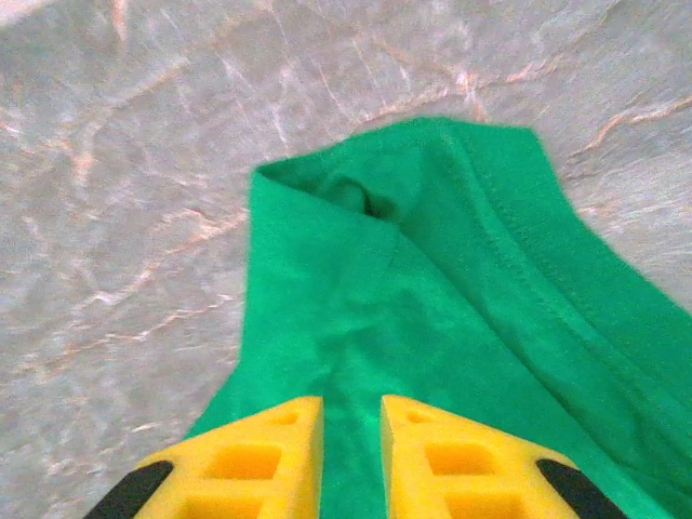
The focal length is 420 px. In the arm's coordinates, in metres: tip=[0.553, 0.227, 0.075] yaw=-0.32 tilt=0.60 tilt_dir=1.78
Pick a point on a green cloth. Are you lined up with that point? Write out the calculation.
Green cloth: pixel (426, 267)
Spot straight below the gripper: (401, 370)
Gap right in the image ~ 0.009 m
Gap up in the image ~ 0.034 m
Image right, in the arm's axes = (cos(yaw), sin(yaw)) = (cos(-0.32), sin(-0.32)) = (0.949, -0.315)
Image up, in the arm's axes = (-sin(yaw), cos(yaw)) = (0.315, 0.949)
Move = gap right * image right + gap up * image up = 0.009 * (0.949, -0.315) + 0.034 * (0.315, 0.949) = (0.019, 0.029) m
New position = tip + move = (0.553, 0.227) + (0.019, 0.029) = (0.572, 0.256) m
Distance to move = sqrt(0.019**2 + 0.029**2) = 0.035 m
Lined up (within 0.02 m)? 0.035 >= 0.02, so no
